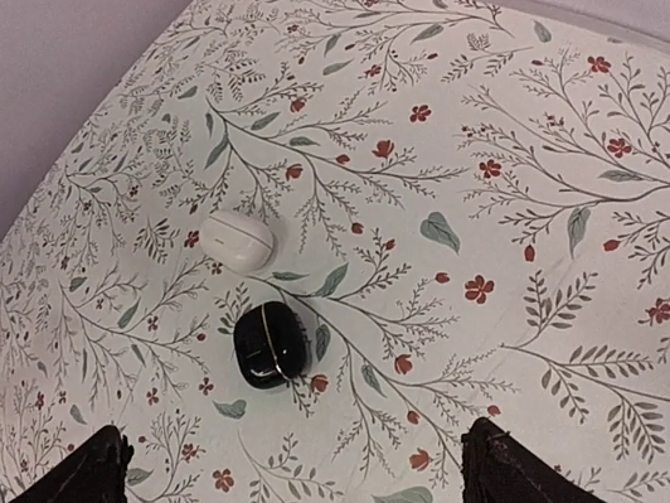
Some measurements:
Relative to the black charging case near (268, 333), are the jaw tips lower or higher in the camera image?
In the camera image, the jaw tips appear lower than the black charging case near (268, 333).

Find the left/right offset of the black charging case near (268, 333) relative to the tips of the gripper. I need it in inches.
The lateral offset of the black charging case near (268, 333) from the gripper fingertips is 0.5 in left.

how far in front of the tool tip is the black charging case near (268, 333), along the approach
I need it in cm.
Looking down the gripper's axis, the fingertips are behind the black charging case near (268, 333) by 14.1 cm.

